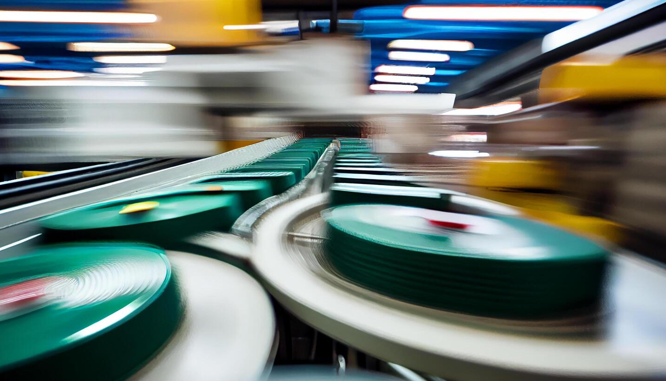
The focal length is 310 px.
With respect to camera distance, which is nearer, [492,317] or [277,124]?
[492,317]

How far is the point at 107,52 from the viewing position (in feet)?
16.0

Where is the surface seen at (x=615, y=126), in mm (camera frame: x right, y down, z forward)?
(1267, -288, 1459)

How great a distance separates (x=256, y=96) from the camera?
3943 mm

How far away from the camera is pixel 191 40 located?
3.24 meters

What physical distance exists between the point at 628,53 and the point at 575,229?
1.69 m

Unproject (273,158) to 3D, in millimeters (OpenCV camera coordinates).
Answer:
(-387, -203, 1966)

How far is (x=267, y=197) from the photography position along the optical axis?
103cm

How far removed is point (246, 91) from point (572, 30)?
12.3 feet

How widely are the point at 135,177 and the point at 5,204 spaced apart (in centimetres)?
61

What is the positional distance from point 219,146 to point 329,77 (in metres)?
2.15

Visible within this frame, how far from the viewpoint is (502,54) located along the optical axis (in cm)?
584

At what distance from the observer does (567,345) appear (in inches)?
13.8

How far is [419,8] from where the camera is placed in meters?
4.60

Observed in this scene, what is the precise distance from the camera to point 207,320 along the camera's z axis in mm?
389

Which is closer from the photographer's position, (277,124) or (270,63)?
(270,63)

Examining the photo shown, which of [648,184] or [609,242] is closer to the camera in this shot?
[609,242]

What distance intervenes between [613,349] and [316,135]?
5928 mm

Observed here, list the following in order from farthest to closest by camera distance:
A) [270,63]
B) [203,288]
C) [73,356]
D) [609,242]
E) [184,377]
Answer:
[270,63]
[609,242]
[203,288]
[184,377]
[73,356]

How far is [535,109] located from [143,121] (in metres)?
3.59

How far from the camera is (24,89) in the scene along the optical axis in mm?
5019

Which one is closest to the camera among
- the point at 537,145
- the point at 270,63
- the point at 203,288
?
the point at 203,288

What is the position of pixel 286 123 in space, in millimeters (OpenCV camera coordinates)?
(-849, -1170, 5458)
